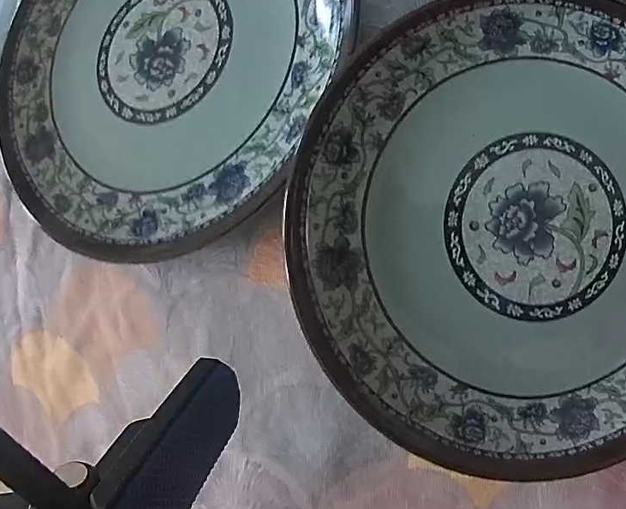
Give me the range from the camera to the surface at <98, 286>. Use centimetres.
21.9

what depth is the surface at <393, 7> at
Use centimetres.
19.2

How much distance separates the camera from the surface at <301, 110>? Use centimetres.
19.7

